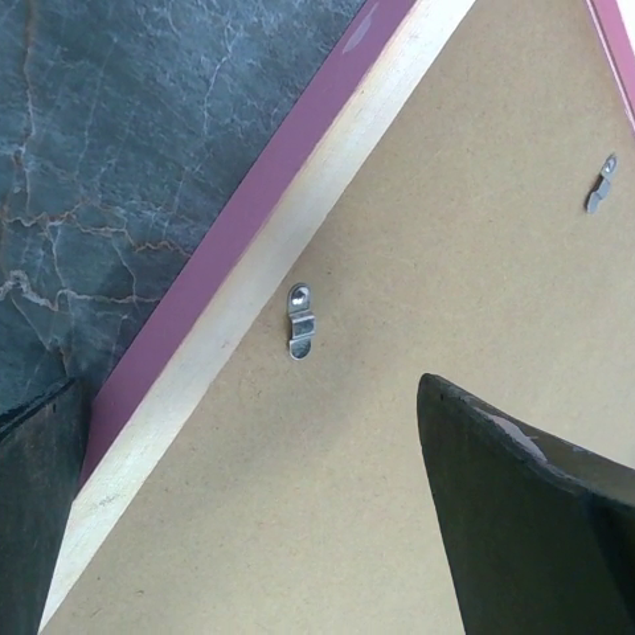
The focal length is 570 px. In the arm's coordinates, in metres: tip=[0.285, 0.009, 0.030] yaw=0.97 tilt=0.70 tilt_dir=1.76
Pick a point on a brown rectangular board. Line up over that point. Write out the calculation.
Brown rectangular board: at (513, 294)
Going straight down, the gripper lands at: (222, 367)
Gap right in the picture ≈ 0.125 m
Gap up in the picture ≈ -0.003 m
Picture right, in the arm's axes = (cos(yaw), sin(yaw)) = (cos(0.97), sin(0.97)) = (0.565, 0.825)
Picture up, in the arm's axes = (-sin(yaw), cos(yaw)) = (-0.825, 0.565)
Move = gap right × picture right + gap up × picture up = 0.125 × (0.565, 0.825) + (-0.003) × (-0.825, 0.565) = (0.073, 0.101) m
New position = tip + move = (0.285, 0.009) + (0.073, 0.101) = (0.358, 0.110) m
Length of the move = √(0.073² + 0.101²) = 0.125 m
Lined up before moving (within 0.02 m)? 0.125 ≥ 0.02, so no
